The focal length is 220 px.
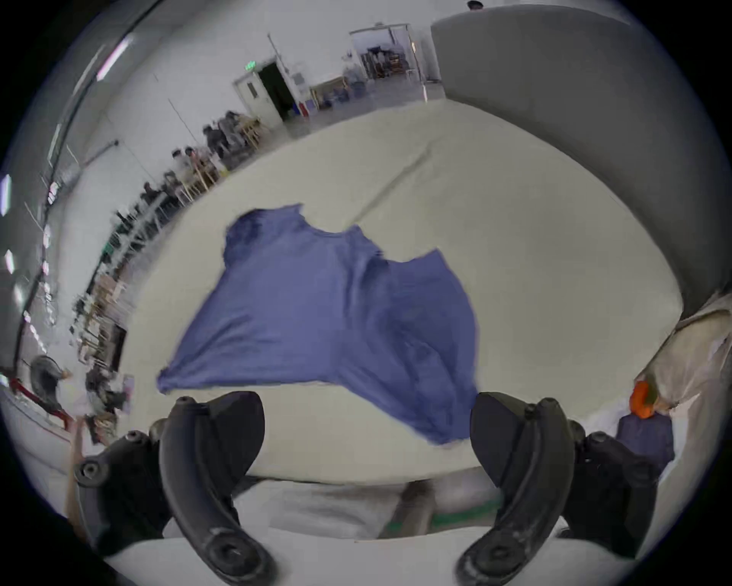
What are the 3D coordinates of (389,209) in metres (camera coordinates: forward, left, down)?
(0.446, -0.050, -0.181)

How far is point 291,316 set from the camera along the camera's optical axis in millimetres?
372

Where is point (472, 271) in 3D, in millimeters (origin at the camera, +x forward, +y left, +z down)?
(322, -172, -35)

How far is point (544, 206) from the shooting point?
0.34 metres

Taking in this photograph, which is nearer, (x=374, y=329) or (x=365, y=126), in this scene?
(x=374, y=329)

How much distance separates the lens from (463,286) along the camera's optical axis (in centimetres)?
31.3

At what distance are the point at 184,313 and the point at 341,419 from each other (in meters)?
0.59

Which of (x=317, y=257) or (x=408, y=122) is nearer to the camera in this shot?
(x=317, y=257)

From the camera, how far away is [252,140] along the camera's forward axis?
3.86 meters

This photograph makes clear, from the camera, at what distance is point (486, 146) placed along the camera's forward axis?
0.50 m

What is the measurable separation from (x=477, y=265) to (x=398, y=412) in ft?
0.83

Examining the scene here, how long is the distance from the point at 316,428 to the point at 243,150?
206.05 inches

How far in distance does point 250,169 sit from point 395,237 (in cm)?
121.3

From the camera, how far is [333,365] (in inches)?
12.02

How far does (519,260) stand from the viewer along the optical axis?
305 mm

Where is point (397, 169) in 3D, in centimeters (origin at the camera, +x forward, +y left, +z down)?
(52.6, -8.4, -33.6)

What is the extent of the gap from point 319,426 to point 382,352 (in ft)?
0.47

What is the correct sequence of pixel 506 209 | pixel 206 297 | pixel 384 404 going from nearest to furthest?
pixel 384 404
pixel 506 209
pixel 206 297

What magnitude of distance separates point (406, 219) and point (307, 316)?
0.878ft

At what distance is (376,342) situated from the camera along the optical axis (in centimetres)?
30.3

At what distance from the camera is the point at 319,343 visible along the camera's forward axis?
0.33 metres

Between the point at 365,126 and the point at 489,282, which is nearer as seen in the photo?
the point at 489,282

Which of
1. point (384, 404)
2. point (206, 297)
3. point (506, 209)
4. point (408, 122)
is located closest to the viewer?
point (384, 404)
